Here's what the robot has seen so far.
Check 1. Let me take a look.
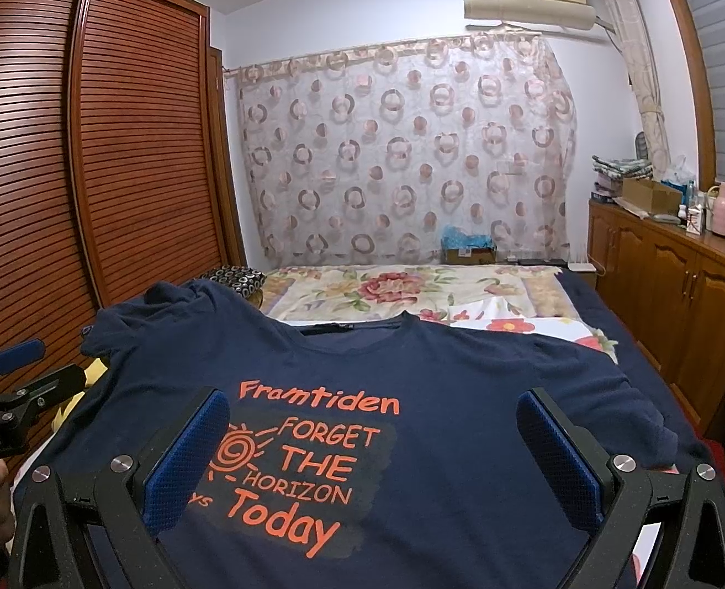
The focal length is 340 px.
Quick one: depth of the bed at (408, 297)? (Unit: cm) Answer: 127.9 cm
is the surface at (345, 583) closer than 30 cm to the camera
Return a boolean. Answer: True
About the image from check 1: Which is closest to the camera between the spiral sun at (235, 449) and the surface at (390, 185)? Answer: The spiral sun at (235, 449)
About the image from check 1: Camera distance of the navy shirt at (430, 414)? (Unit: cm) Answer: 33.8 cm
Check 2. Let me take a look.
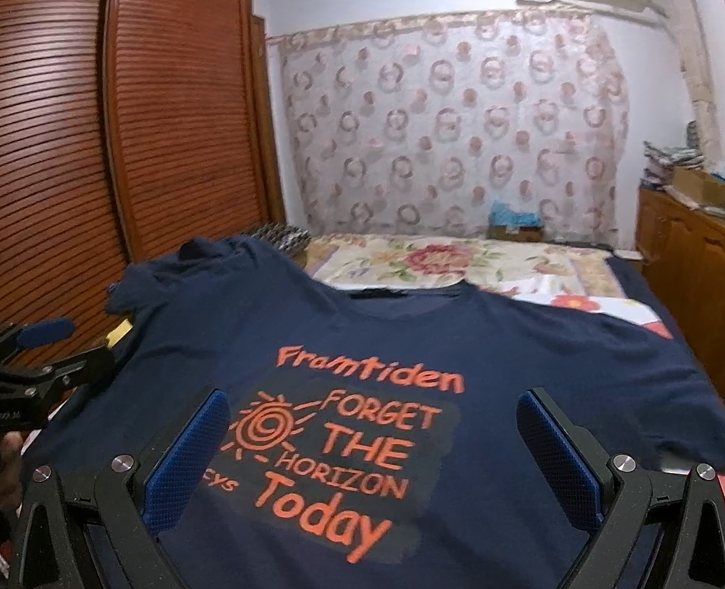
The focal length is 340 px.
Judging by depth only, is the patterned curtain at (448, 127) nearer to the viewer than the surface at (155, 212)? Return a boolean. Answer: False
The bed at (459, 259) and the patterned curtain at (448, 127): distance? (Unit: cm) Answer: 103.2 cm
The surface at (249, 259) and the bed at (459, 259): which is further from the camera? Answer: The bed at (459, 259)
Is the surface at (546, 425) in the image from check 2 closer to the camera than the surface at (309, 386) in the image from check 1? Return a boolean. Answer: True
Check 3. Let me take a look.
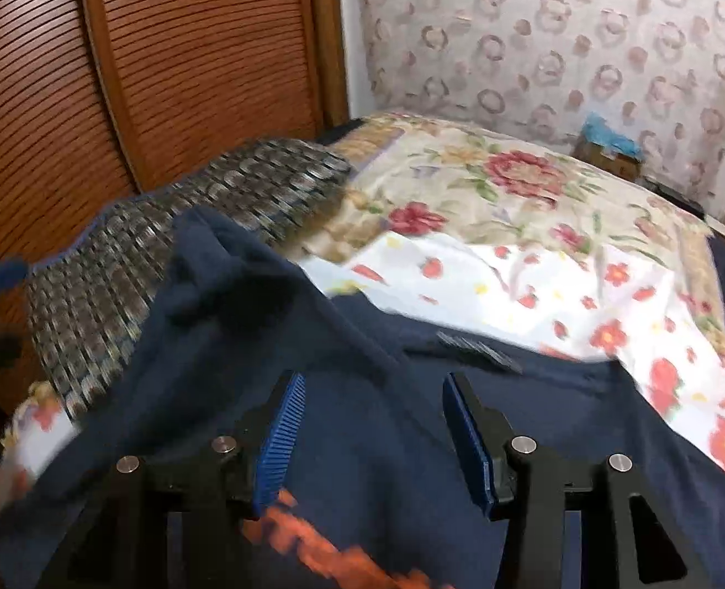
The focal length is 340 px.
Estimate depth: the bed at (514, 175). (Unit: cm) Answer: 91.5 cm
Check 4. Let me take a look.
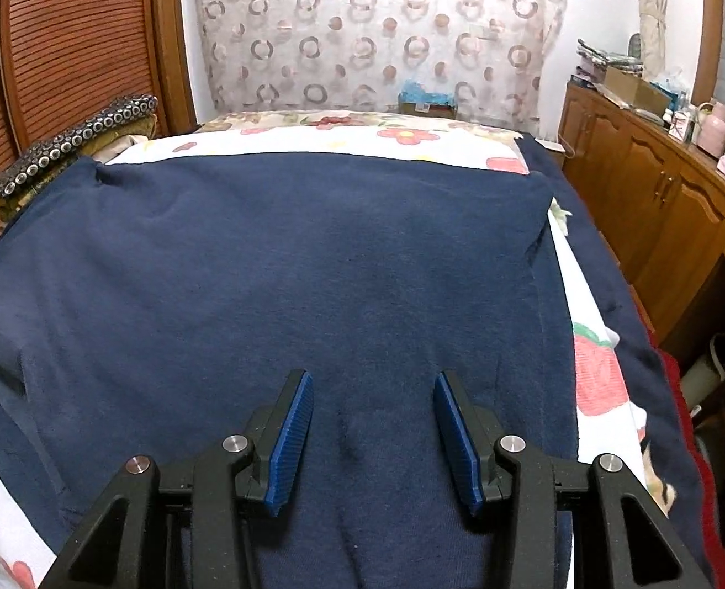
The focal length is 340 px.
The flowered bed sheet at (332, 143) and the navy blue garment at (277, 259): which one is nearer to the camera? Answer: The navy blue garment
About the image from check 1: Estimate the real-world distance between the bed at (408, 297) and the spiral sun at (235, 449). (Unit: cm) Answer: 102.2 cm
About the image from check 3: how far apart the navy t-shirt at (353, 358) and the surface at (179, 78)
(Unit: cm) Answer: 76.2 cm
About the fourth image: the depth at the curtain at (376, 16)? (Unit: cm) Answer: 144.7 cm
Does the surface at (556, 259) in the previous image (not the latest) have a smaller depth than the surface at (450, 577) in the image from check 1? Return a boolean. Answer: False
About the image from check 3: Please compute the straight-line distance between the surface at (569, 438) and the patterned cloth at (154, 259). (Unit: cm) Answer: 33.9 cm
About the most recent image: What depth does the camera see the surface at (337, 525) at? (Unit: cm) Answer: 8.4 cm
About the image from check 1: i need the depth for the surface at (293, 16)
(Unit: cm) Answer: 174.2 cm
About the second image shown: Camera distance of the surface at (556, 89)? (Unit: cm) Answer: 147.1 cm
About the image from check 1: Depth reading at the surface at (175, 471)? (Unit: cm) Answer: 7.2 cm
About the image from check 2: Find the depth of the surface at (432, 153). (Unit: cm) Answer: 193.7 cm
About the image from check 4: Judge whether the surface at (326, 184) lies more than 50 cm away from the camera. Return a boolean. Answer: False
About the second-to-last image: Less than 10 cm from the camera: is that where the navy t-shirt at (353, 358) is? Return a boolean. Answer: False
